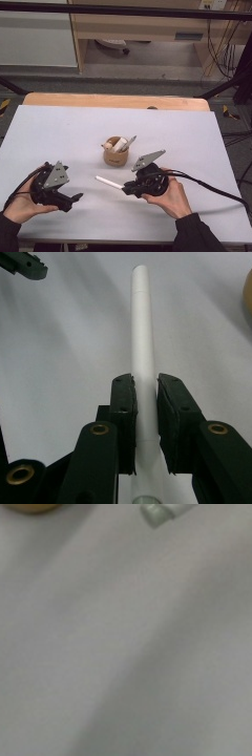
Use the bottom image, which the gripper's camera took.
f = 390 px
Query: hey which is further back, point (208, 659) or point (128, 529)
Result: Point (128, 529).
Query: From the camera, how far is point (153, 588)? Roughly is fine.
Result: About 19 cm.
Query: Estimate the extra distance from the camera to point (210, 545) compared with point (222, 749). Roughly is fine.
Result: About 5 cm.
